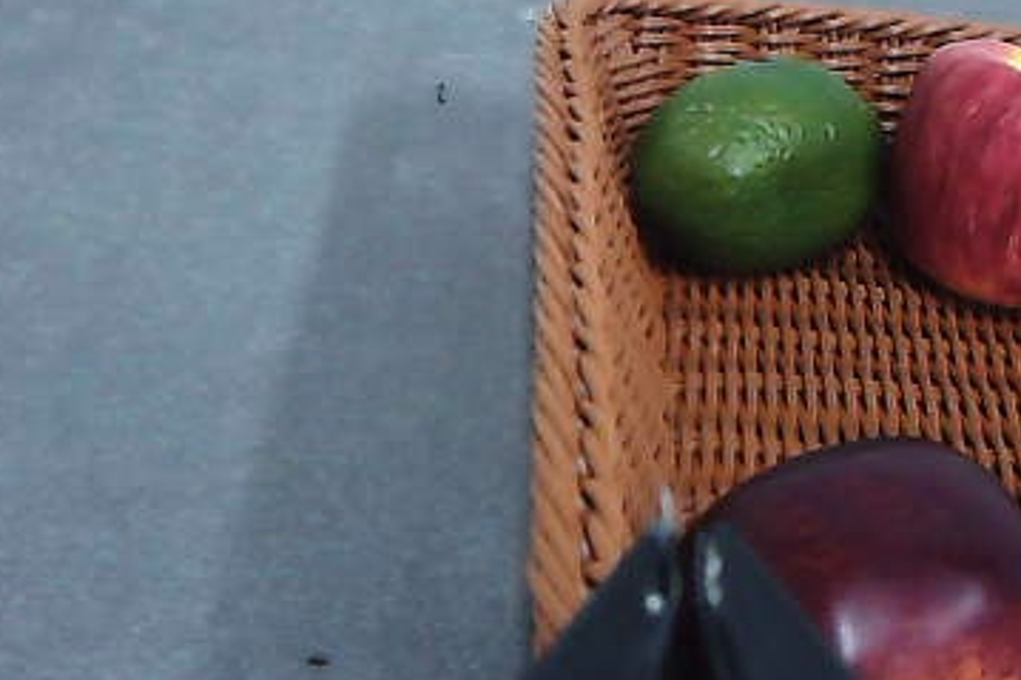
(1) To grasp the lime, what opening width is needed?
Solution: ~6.8 centimetres
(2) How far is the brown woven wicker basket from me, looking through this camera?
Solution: ~32.4 centimetres
